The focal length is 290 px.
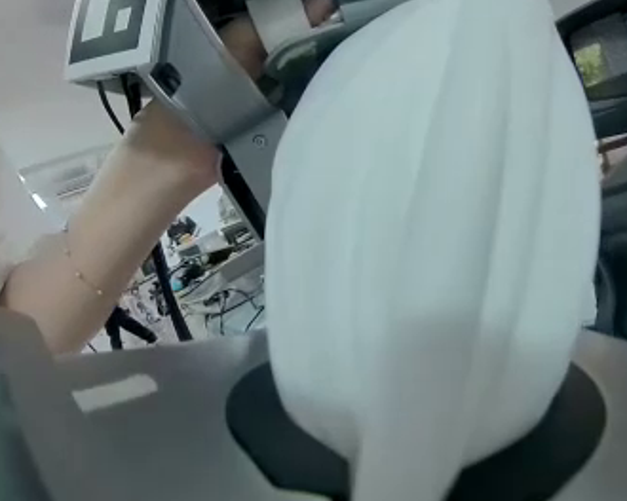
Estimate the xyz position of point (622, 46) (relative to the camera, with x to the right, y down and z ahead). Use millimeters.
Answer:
(359, -233, 148)

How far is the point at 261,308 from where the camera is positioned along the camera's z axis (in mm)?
1088

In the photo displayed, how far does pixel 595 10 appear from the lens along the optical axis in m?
0.149

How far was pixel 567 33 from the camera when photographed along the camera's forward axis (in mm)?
213

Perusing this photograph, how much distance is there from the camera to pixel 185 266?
250.3 centimetres

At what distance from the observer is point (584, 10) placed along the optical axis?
163 millimetres

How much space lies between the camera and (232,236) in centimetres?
333.0

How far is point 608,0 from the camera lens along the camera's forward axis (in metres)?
0.122

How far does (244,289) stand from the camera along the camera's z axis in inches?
47.10

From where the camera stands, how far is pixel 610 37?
158mm
